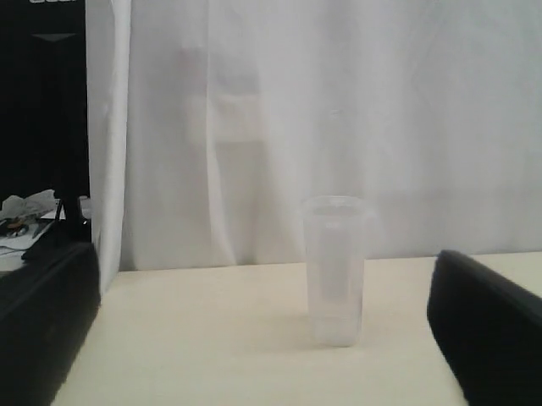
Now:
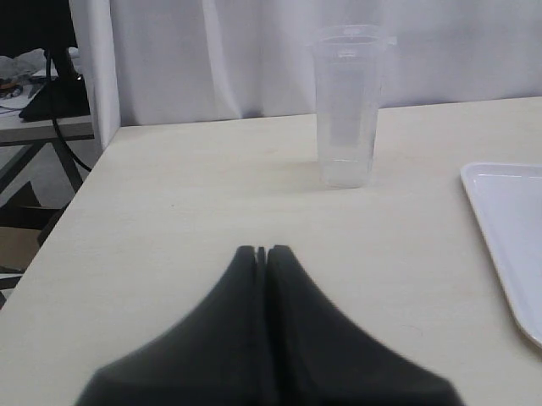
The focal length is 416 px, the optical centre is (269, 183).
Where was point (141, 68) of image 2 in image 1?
[146, 219]
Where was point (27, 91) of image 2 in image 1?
[32, 231]
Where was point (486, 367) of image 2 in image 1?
out of view
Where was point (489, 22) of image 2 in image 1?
[459, 186]
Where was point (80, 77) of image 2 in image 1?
[85, 221]
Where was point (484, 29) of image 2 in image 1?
[456, 191]
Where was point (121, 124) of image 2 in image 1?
[120, 269]
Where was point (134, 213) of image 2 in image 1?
[124, 372]
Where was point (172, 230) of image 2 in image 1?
[161, 393]
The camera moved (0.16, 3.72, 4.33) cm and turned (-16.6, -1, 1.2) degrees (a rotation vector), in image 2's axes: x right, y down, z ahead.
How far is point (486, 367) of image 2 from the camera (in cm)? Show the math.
Same point in image 1: out of view, so can't triangulate
Depth by eye ≈ 28.9 cm
